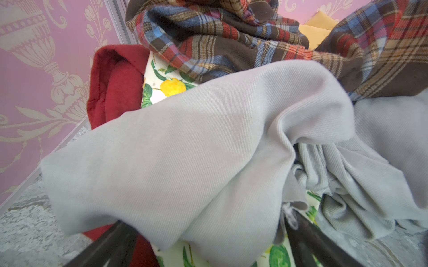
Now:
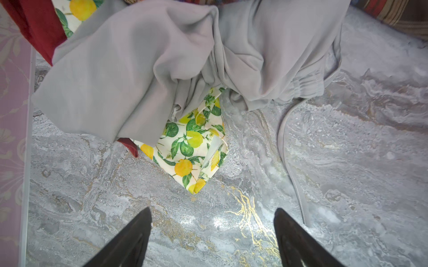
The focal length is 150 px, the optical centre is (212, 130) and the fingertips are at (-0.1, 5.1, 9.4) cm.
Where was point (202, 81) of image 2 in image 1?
[305, 177]
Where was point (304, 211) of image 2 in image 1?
out of view
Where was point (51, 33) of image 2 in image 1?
[123, 104]
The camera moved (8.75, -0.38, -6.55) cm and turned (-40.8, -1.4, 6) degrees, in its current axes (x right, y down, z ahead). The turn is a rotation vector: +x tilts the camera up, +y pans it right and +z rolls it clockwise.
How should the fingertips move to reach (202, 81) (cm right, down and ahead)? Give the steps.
Same point in image 1: (305, 177)
Lens distortion: small
Corrected for the turn = (305, 177) rotated by (40.8, 1.4, -6) degrees = (315, 53)
Disparity in x = 315 − 202 = 113 px
Pixels from centre = 315 − 212 = 103 px
Depth = (focal length × move right − pixels from centre × move ahead) / disparity = (150 × 8.75 − 103 × (-6.55)) / 113 = (1312.5 − (-674.65)) / 113 = 1987.15 / 113 = 17.6 cm
Right of the camera ≈ -1.1 cm
Down from the camera ≈ -5.4 cm
Offset = (right, down, depth) − fingertips = (-1.1, -5.4, 17.6) − (-0.1, 5.1, 9.4) = (-1.0, -10.5, 8.2) cm
Would the fingertips close on that exact spot? no
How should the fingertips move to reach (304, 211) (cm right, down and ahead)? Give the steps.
Same point in image 1: out of view, so can't triangulate
Estimated depth ≈ 21.2 cm
Right of the camera ≈ 13.1 cm
Down from the camera ≈ 10.6 cm
Offset = (right, down, depth) − fingertips = (13.1, 10.6, 21.2) − (-0.1, 5.1, 9.4) = (13.2, 5.5, 11.8) cm
Would the fingertips close on that exact spot? no
